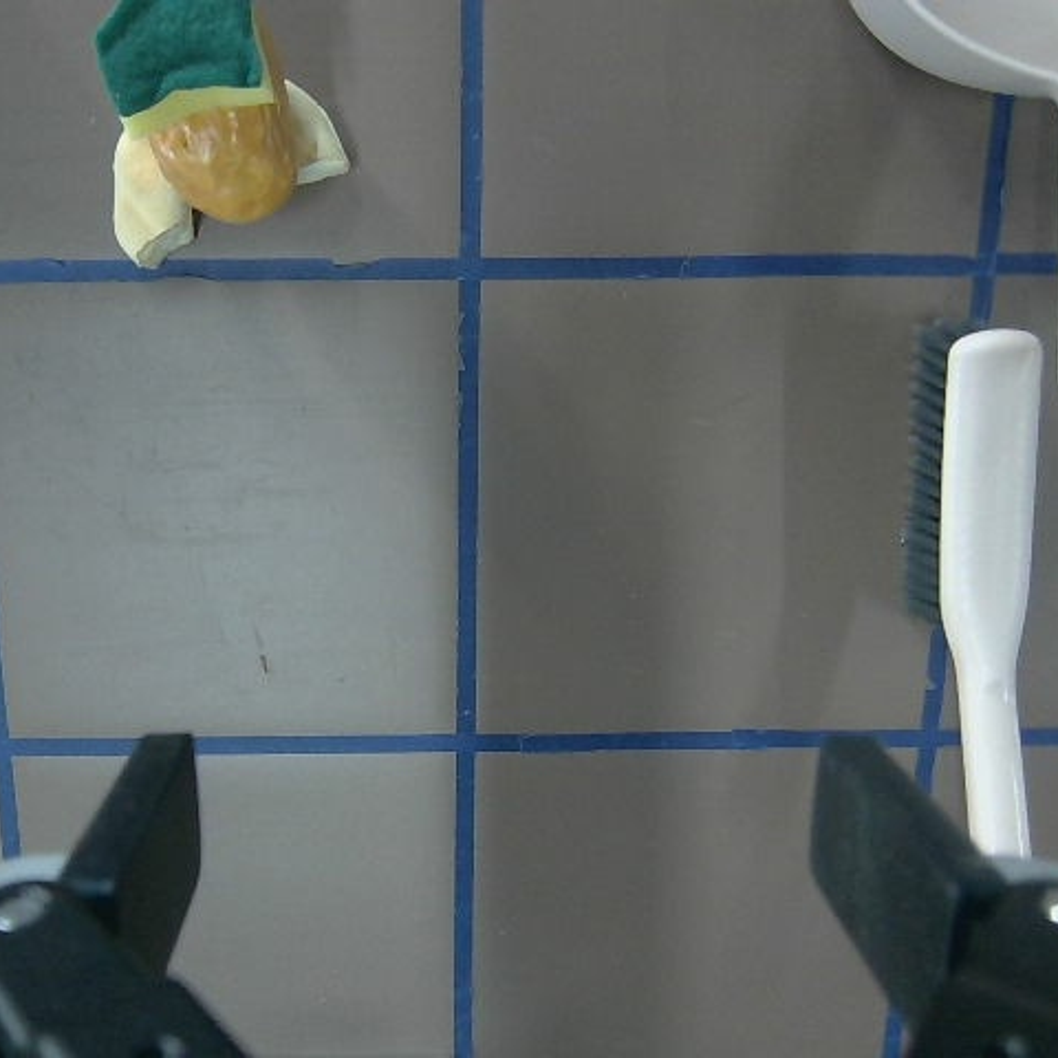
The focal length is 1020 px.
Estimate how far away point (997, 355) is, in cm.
42.5
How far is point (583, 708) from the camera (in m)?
0.50
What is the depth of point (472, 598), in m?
0.49
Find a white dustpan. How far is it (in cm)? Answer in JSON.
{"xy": [1054, 49], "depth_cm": 45.1}
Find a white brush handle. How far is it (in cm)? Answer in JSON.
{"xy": [995, 364], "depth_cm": 42.5}
